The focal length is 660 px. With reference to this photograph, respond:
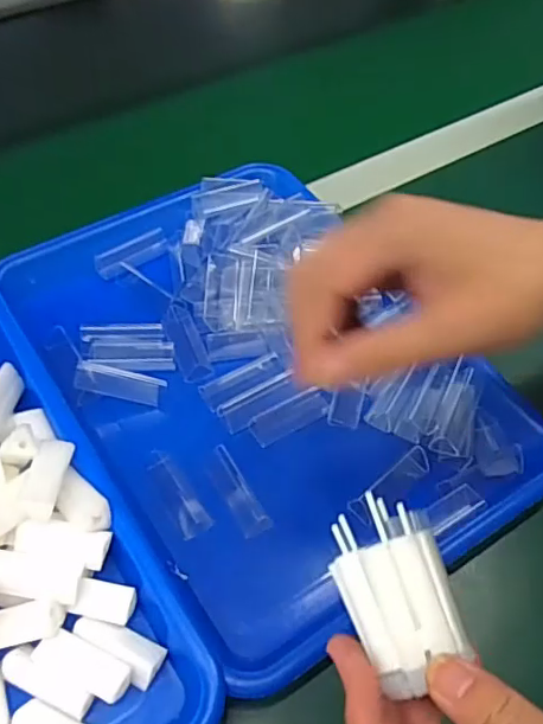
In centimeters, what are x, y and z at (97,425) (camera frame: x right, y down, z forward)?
(-10.9, 4.0, 41.5)

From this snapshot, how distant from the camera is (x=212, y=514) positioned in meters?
0.382

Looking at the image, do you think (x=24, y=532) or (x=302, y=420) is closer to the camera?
(x=24, y=532)

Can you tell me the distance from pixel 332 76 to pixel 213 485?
0.605 meters

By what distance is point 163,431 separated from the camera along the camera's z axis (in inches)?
16.16

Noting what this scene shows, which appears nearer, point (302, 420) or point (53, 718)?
point (53, 718)

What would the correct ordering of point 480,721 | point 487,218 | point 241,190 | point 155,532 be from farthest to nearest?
point 241,190, point 155,532, point 487,218, point 480,721

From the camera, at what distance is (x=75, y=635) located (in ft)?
1.052

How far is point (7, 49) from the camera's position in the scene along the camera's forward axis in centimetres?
164.6

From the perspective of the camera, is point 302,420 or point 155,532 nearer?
point 155,532

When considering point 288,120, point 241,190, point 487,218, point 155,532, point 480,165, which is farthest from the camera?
point 288,120

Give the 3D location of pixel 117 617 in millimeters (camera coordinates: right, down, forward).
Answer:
(-77, 129, 328)

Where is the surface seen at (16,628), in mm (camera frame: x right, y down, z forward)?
(-124, 130, 318)

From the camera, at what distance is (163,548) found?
362 millimetres

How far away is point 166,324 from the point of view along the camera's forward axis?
17.78 inches

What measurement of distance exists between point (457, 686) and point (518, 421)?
0.214 m

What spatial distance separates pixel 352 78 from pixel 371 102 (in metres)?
0.043

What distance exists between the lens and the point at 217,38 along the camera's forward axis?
7.169 feet

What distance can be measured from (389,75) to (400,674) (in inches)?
29.79

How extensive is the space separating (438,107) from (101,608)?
27.17 inches

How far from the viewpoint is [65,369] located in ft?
1.452

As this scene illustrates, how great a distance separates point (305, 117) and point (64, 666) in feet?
2.131

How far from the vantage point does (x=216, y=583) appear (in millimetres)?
362
